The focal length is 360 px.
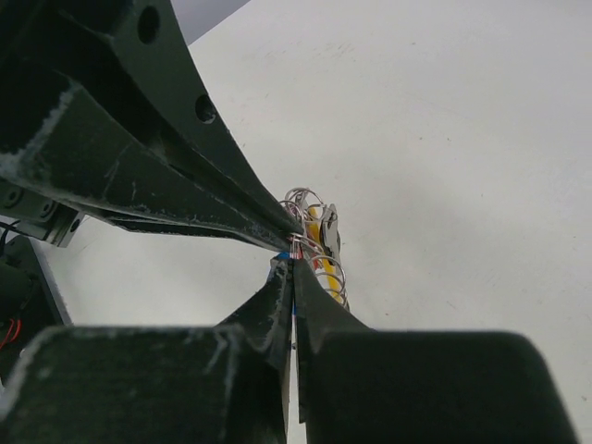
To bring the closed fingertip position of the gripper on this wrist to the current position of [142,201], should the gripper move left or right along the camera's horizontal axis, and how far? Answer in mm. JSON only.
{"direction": "left", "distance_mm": 41}

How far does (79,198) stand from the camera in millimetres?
81

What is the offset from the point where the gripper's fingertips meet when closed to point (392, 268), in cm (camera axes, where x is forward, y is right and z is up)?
(16.4, 8.4, -2.1)

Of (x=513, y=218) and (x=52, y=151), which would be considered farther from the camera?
(x=513, y=218)

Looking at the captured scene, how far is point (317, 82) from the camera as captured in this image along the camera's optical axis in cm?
47.6

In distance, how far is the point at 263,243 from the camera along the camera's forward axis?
15.0 cm

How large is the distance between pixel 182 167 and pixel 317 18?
1.803ft

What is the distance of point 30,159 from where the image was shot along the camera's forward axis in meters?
0.07

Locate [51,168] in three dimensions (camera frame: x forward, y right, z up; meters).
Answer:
(0.070, -0.048, 0.011)

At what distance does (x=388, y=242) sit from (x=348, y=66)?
27.4 cm

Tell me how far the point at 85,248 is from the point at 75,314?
0.283 ft

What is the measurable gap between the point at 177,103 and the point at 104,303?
349 mm

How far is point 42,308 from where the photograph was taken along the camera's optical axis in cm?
38.8

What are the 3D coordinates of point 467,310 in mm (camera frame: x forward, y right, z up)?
(279, 133, -67)

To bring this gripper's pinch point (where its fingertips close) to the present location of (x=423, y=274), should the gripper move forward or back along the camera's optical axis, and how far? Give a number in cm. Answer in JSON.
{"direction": "forward", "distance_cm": 15.4}

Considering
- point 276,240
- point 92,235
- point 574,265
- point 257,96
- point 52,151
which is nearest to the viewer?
point 52,151

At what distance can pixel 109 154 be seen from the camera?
83 millimetres

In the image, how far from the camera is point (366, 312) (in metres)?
0.30

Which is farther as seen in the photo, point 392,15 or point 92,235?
point 392,15

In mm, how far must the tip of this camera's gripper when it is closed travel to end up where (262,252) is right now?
213

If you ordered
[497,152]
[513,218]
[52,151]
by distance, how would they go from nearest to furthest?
[52,151] → [513,218] → [497,152]

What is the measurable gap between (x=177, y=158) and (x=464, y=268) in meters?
0.26

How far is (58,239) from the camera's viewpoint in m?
0.14

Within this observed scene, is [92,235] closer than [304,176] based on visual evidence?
No

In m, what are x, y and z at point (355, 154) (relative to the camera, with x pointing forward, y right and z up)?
(0.393, 0.064, 0.077)

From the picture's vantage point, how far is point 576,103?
13.79 inches

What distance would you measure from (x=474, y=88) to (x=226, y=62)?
0.37m
